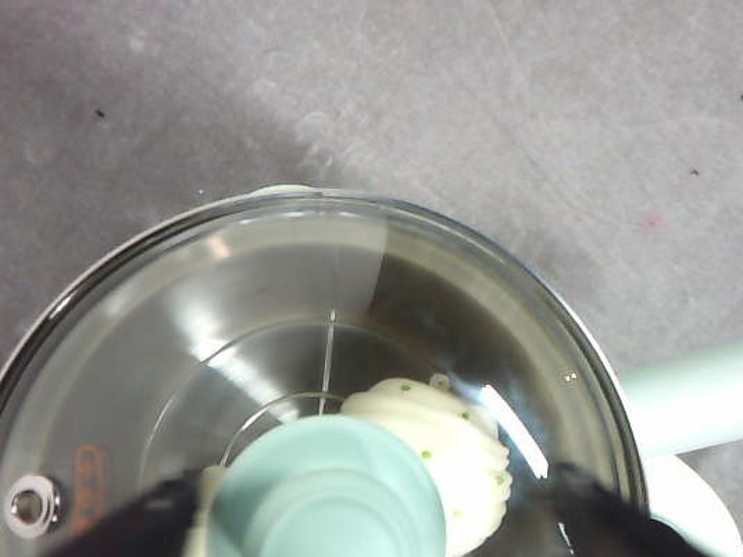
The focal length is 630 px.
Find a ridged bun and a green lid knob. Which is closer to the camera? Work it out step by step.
Ridged bun: pixel (457, 450), depth: about 16.6 cm
Green lid knob: pixel (327, 534), depth: about 10.4 cm
Comparison: 10.4 < 16.6
Answer: green lid knob
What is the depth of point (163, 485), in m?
0.111
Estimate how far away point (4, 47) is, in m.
0.290
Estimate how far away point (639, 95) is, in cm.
32.5
